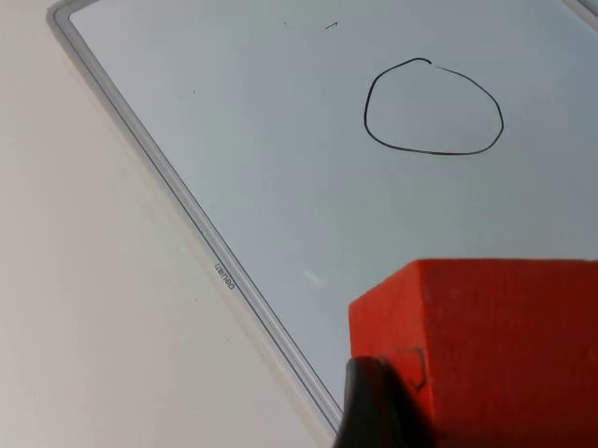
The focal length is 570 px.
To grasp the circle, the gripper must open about 11 cm.
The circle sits 46 cm from the camera.
